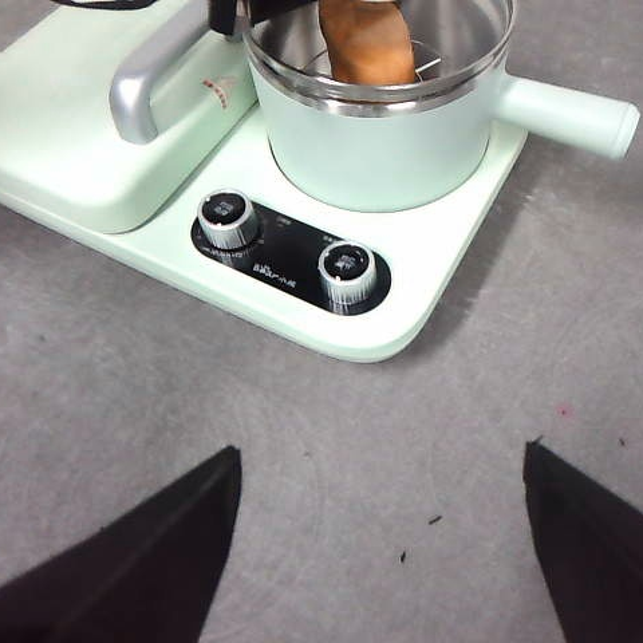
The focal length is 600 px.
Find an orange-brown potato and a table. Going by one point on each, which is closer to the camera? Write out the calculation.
Orange-brown potato: pixel (365, 44), depth: about 34.5 cm
Table: pixel (640, 389), depth: about 38.5 cm
Depths: 34.5 < 38.5
Closer: orange-brown potato
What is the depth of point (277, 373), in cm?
39.4
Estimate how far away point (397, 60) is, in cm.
34.9
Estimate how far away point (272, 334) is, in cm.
40.8
